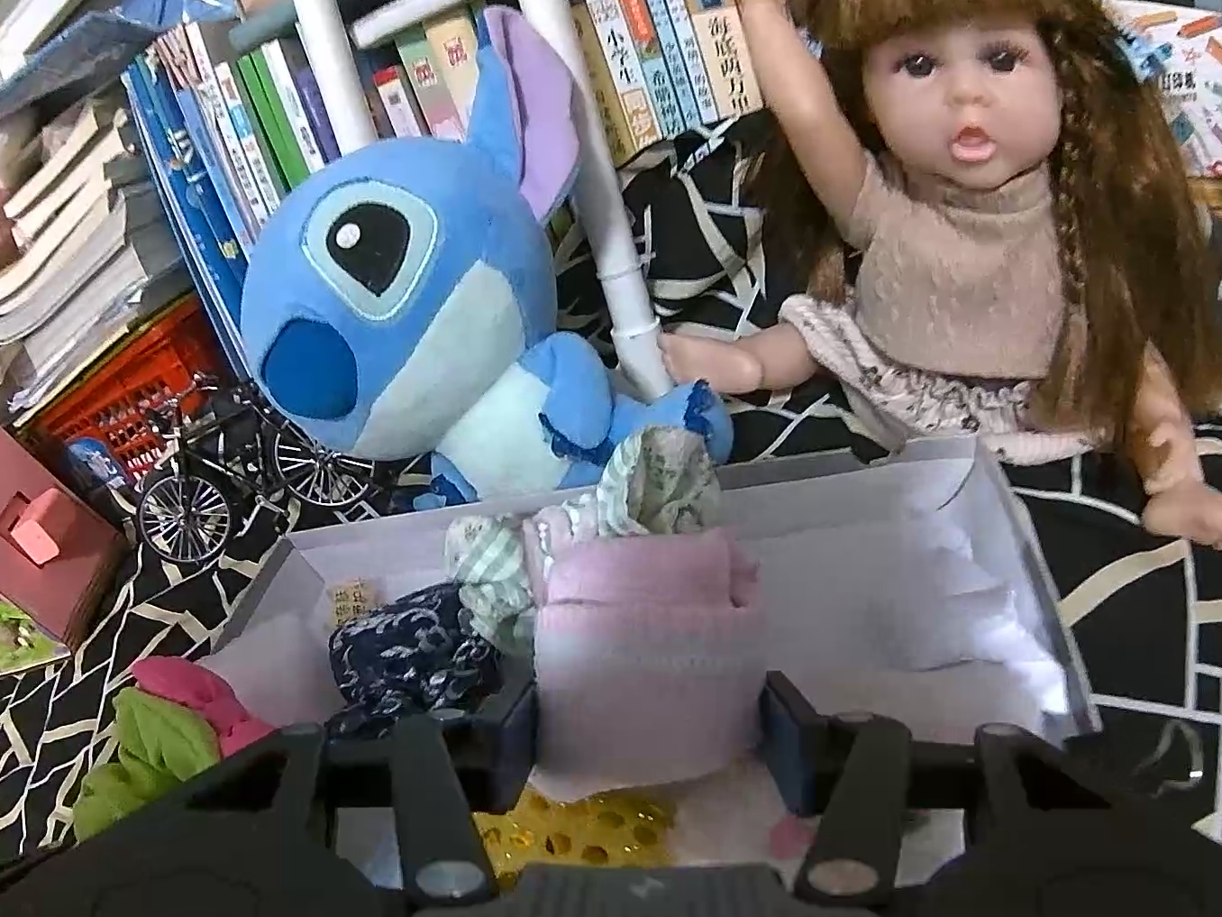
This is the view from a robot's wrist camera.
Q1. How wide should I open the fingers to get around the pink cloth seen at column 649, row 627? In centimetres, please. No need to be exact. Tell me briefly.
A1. Approximately 4 cm.

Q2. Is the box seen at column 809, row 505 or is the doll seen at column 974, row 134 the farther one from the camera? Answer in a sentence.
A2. The box is further.

